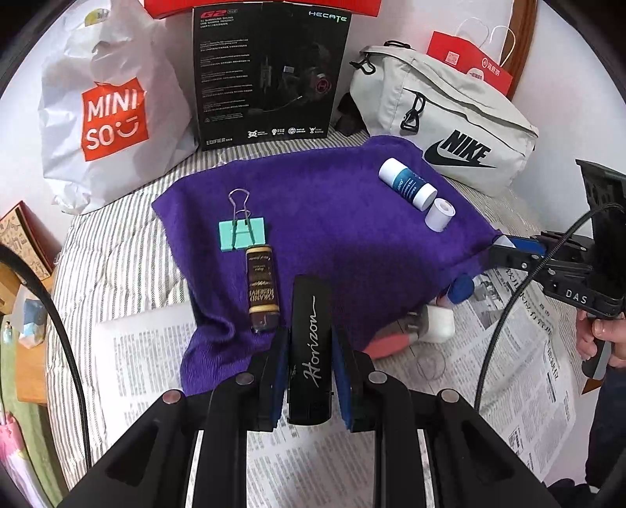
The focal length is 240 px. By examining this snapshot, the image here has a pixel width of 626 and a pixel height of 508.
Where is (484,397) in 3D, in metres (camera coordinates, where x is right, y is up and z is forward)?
(0.165, -0.119, 0.158)

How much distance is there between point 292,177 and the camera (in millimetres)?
269

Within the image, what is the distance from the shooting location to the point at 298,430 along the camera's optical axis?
0.144 metres

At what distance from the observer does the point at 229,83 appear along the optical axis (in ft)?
0.771

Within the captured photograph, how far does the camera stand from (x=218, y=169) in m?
0.231

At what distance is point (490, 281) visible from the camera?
0.239 metres

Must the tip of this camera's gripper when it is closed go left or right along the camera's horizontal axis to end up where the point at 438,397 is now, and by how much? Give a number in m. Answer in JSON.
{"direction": "right", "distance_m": 0.043}

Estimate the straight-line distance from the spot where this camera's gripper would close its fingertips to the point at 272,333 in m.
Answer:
0.054

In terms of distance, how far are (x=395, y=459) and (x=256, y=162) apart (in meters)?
0.275

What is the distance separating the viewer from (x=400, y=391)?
67 mm

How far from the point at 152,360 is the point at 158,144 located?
24.7cm

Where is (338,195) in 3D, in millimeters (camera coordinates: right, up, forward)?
(34, 90, 273)

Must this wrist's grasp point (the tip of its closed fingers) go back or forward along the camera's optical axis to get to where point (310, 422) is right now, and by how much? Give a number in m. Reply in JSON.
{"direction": "back", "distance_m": 0.039}

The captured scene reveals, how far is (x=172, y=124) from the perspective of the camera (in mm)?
227

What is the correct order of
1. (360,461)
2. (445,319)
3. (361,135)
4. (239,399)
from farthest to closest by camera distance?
(361,135), (445,319), (360,461), (239,399)

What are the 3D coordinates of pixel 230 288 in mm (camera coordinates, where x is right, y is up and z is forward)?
(-66, -14, 193)

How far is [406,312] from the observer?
19.9cm

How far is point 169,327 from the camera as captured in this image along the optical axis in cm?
17.0

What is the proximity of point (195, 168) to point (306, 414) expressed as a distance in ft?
1.070

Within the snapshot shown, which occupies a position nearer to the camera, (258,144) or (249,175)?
(249,175)

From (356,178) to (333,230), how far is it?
105mm

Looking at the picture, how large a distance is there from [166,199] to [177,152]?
126 millimetres

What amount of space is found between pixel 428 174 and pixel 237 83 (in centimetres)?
29.7

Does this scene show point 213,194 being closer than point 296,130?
Yes

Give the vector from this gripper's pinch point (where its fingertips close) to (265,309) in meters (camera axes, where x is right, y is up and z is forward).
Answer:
(-0.032, 0.007, 0.046)

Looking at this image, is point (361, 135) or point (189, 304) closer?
point (189, 304)

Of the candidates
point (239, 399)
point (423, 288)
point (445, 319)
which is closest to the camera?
point (239, 399)
